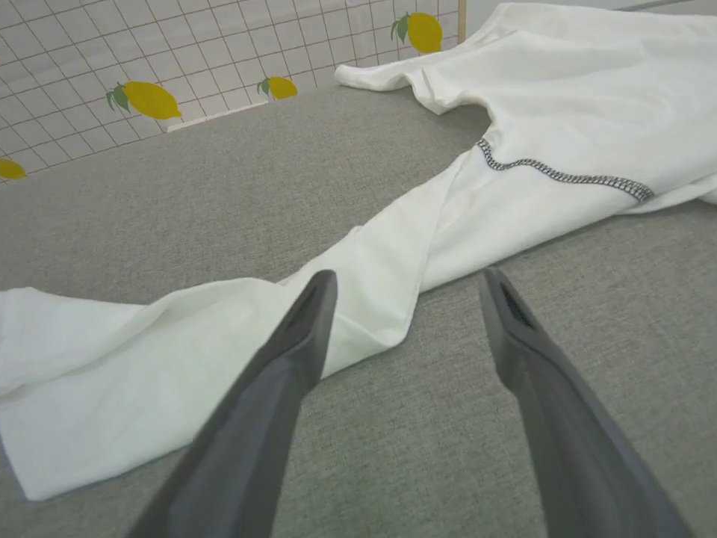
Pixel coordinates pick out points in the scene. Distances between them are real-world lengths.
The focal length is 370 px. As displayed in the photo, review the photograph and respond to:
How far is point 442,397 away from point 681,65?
1.089ft

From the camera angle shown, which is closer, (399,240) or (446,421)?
(446,421)

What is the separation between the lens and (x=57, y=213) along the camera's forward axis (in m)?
0.28

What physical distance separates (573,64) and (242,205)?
26.7cm

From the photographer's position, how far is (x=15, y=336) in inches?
7.41

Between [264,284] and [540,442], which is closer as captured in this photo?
[540,442]

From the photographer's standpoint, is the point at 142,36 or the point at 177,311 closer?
the point at 177,311

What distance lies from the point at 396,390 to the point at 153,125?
872mm

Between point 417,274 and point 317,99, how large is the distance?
9.65 inches

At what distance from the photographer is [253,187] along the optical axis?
0.821ft

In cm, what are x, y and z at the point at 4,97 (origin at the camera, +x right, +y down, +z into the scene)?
(-66.5, -32.1, 70.2)

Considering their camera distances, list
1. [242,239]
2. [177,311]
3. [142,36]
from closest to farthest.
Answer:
[177,311], [242,239], [142,36]

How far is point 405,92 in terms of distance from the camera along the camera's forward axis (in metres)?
0.30

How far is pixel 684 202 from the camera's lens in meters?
0.18

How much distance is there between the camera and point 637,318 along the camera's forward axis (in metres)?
0.15

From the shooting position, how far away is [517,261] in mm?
176

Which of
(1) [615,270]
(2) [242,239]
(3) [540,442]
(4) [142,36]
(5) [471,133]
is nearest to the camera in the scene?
(3) [540,442]

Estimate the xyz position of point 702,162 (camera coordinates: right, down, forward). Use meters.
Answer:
(0.185, -0.057, 0.173)

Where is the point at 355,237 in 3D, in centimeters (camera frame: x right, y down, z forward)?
(-0.1, -1.5, 17.8)

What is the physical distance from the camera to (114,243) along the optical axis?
0.24 metres

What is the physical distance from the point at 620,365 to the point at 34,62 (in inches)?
38.10

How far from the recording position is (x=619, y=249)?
169mm

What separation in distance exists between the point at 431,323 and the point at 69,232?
10.00 inches
